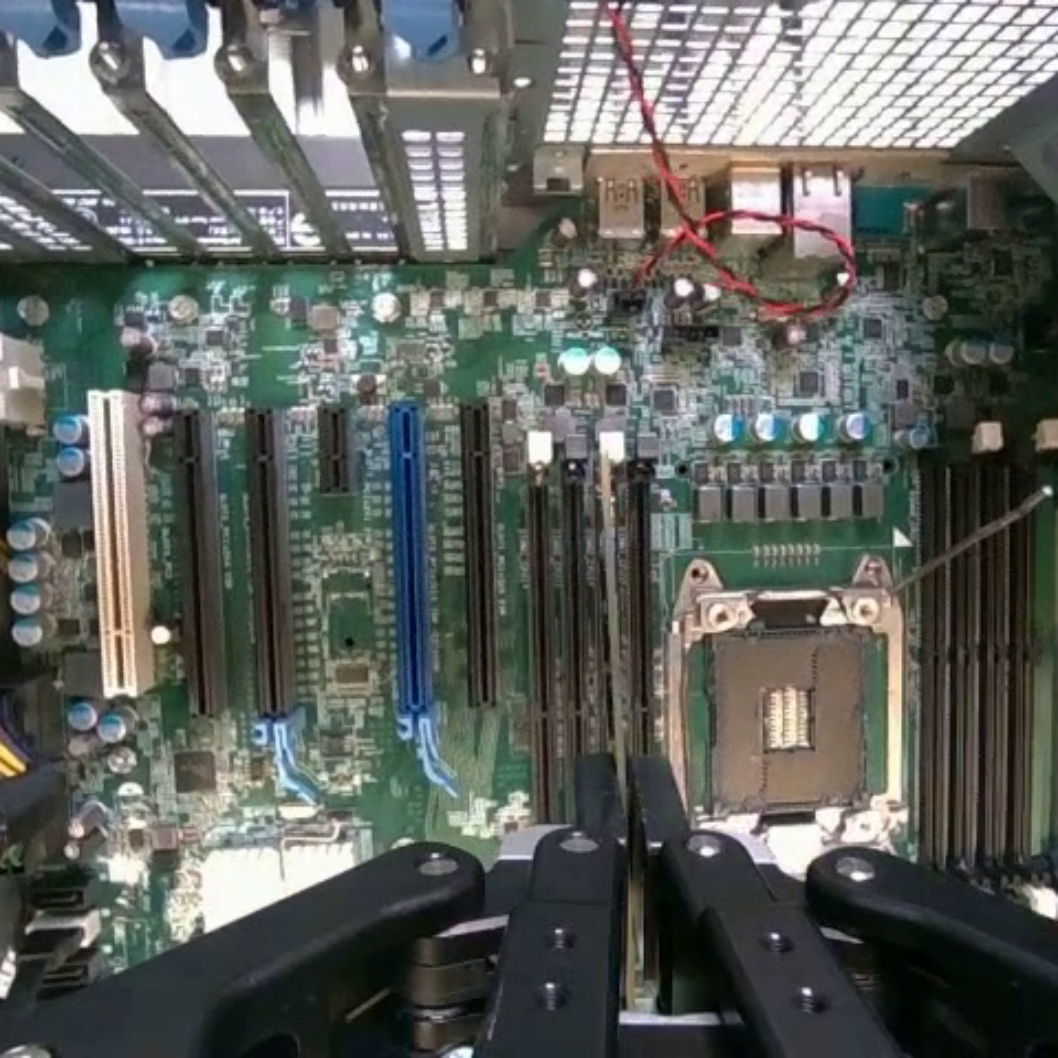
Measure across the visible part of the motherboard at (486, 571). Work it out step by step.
True span ≈ 29.9 cm
Endpoints: (17, 624), (989, 515)
Apparent span = sqrt((989 - 17)^2 + (624 - 515)^2) = 978 px
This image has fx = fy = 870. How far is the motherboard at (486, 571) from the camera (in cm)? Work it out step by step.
Distance = focal length * true span / apparent span = 870 * 29.9 / 978 = 26.6 cm
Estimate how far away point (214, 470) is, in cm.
25.7
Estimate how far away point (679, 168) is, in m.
0.24
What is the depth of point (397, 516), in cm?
25.5
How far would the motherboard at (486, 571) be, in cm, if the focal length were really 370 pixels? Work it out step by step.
Distance = focal length * true span / apparent span = 370 * 29.9 / 978 = 11.3 cm
